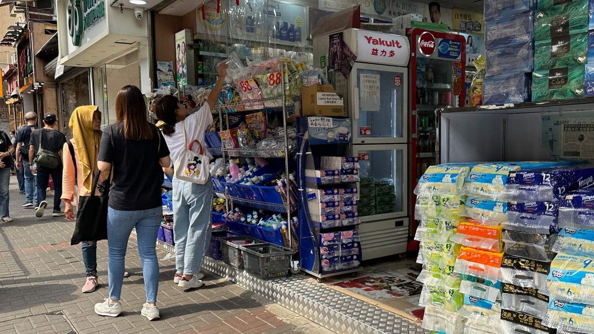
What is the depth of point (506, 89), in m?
2.57
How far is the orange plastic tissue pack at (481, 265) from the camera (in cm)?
250.2
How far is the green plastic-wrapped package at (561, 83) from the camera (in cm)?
234.8
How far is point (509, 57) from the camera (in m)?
2.56
